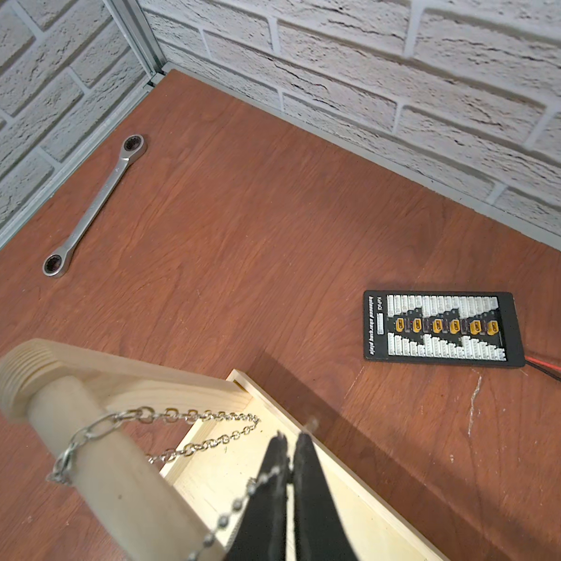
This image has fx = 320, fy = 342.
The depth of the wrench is 425 millimeters.
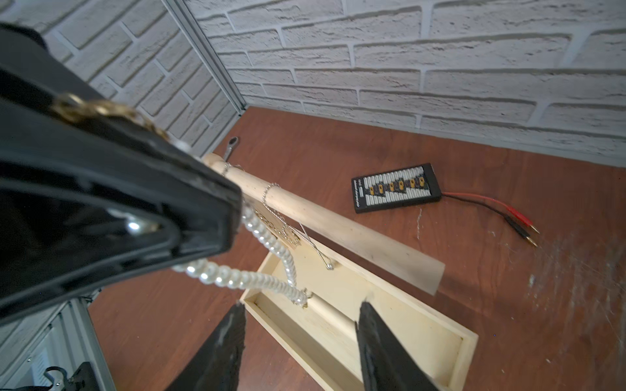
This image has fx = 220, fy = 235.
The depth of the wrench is 665 millimeters.
